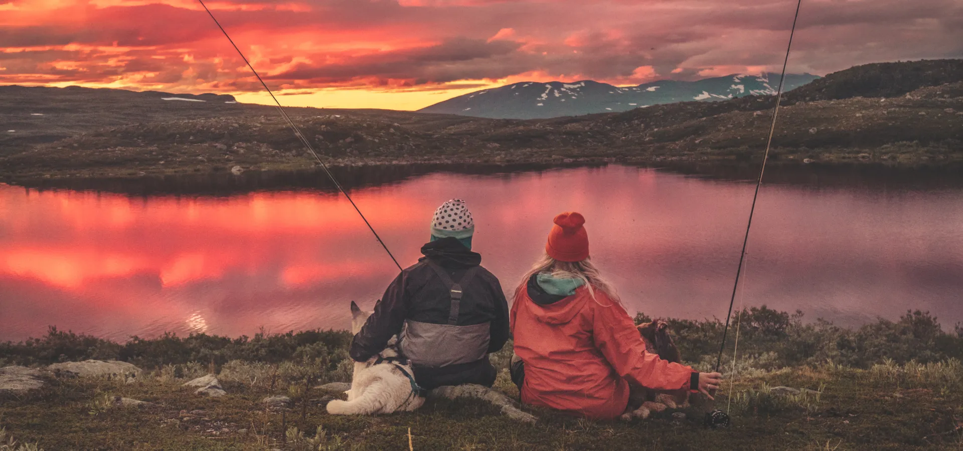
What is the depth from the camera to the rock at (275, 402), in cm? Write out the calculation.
Edge pixels: (262, 402), (292, 400)
Real size parallel to the image plane ≈ 28.6 cm
Size in the image = √((292 − 262)² + (402 − 400)²) = 30 px
Focal length ≈ 610 px
Depth = focal length × real size / size in the image = 610 × 28.6 / 30 = 581.5 cm
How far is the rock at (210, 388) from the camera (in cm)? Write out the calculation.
Edge pixels: (195, 393), (221, 385)
Real size parallel to the image plane ≈ 28.2 cm
Size in the image = √((221 − 195)² + (393 − 385)²) = 27 px
Depth = focal length × real size / size in the image = 610 × 28.2 / 27 = 637.1 cm
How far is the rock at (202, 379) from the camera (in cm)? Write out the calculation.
Edge pixels: (182, 385), (217, 379)
Real size parallel to the image plane ≈ 40.5 cm
Size in the image = √((217 − 182)² + (385 − 379)²) = 36 px
Depth = focal length × real size / size in the image = 610 × 40.5 / 36 = 686.2 cm
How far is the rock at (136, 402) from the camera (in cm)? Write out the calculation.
Edge pixels: (114, 399), (154, 405)
Real size parallel to the image plane ≈ 36.7 cm
Size in the image = √((154 − 114)² + (405 − 399)²) = 40 px
Depth = focal length × real size / size in the image = 610 × 36.7 / 40 = 559.7 cm
